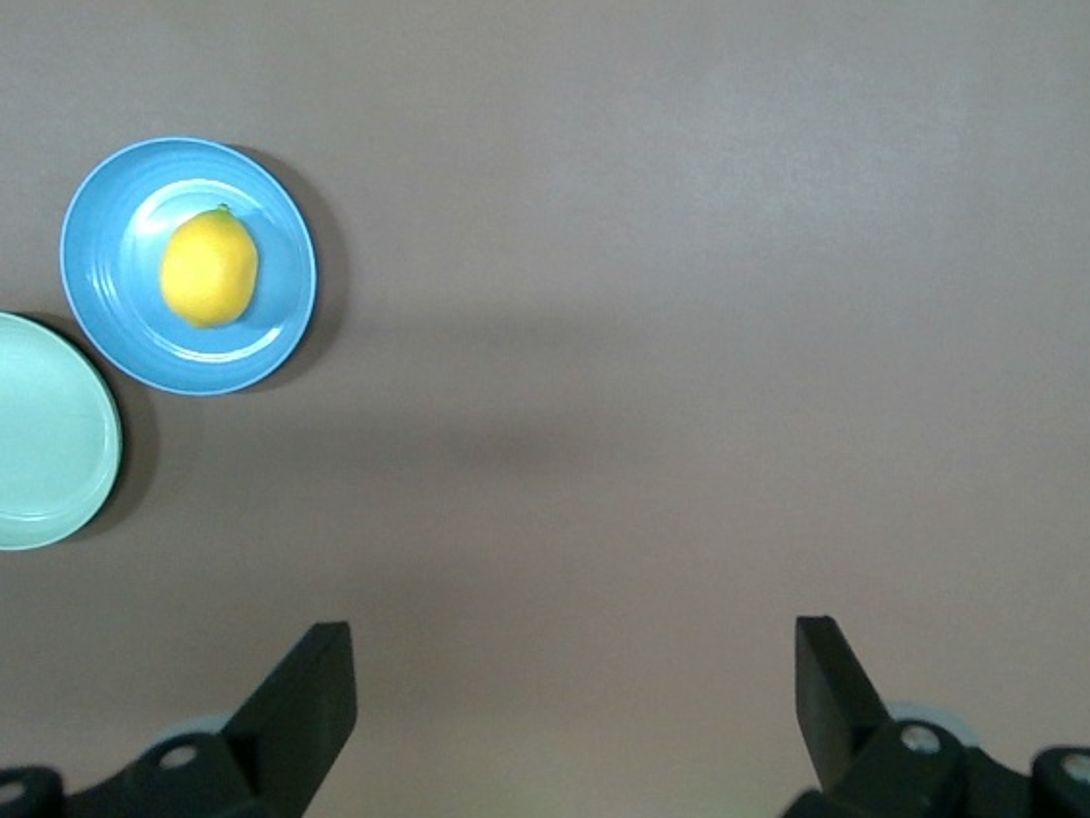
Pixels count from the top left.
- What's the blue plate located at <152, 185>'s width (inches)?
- 7.8 in
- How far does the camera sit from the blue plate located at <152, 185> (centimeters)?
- 57.9 cm
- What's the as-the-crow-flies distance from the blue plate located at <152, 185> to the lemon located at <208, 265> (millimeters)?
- 104 mm
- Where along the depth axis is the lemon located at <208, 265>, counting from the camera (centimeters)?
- 53.7 cm
